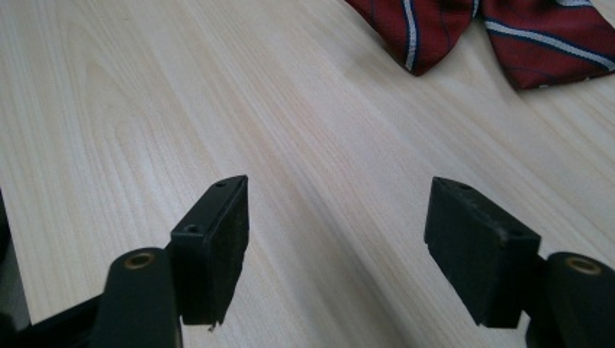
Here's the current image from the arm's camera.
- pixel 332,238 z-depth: 14.1 centimeters
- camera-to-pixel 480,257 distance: 7.2 centimeters
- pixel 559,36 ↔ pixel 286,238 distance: 16.5 centimeters
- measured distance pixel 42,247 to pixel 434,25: 22.3 centimeters
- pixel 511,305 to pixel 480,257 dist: 1.1 centimeters
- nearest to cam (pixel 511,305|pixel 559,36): pixel 511,305
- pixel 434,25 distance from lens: 15.5 centimeters
